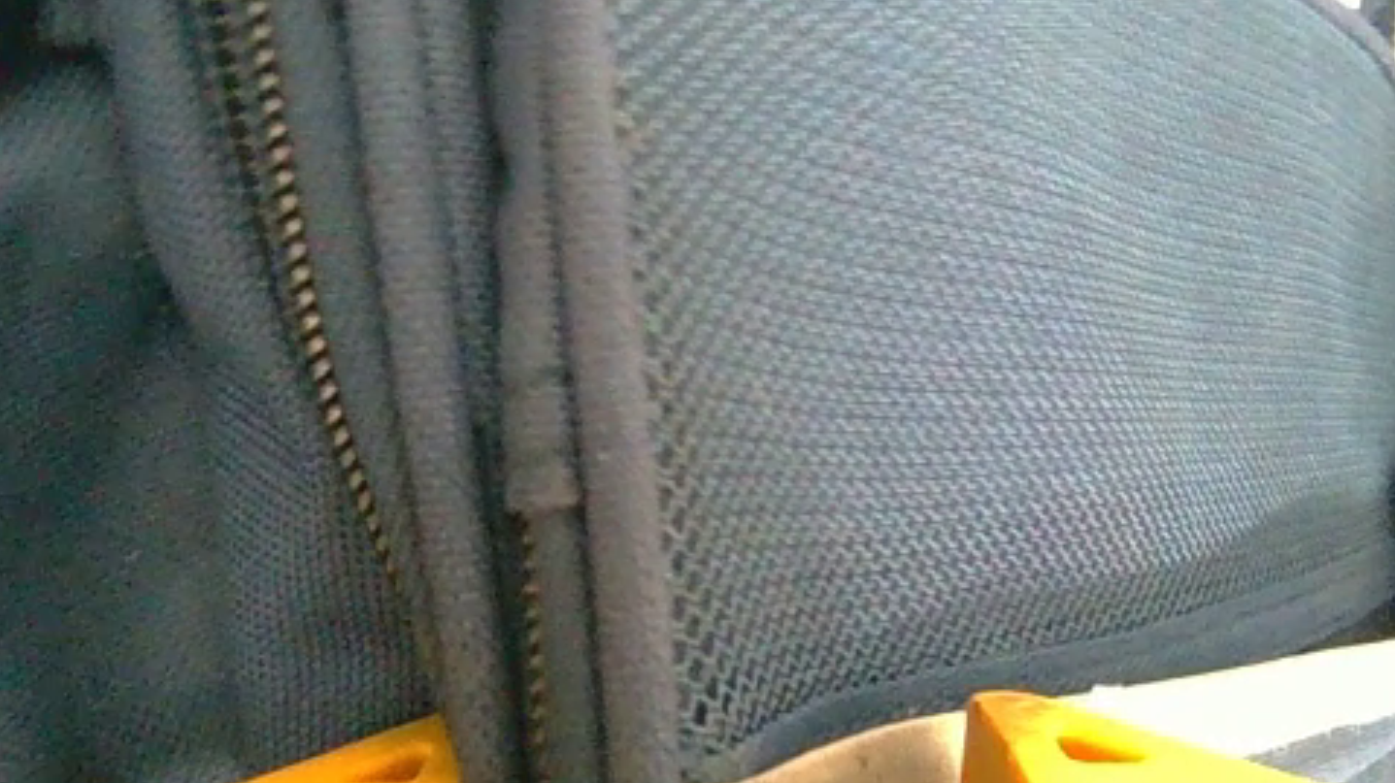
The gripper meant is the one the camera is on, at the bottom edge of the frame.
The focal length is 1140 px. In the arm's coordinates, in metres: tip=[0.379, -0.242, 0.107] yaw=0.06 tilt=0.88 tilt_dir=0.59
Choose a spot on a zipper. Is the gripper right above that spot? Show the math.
Zipper: at (243, 141)
Spot straight below the gripper: (734, 747)
Gap right in the picture ~ -0.032 m
Gap up in the picture ~ 0.048 m
Picture right, in the arm's axes = (cos(yaw), sin(yaw)) = (cos(0.06), sin(0.06)) = (0.998, 0.060)
Picture up, in the arm's axes = (-sin(yaw), cos(yaw)) = (-0.060, 0.998)
Move = gap right * picture right + gap up * picture up = -0.032 * (0.998, 0.060) + 0.048 * (-0.060, 0.998) = (-0.035, 0.046) m
New position = tip + move = (0.379, -0.242) + (-0.035, 0.046) = (0.344, -0.196) m
Length of the move = sqrt((-0.035)**2 + 0.046**2) = 0.058 m
Lined up (within 0.02 m)? 0.058 >= 0.02, so no
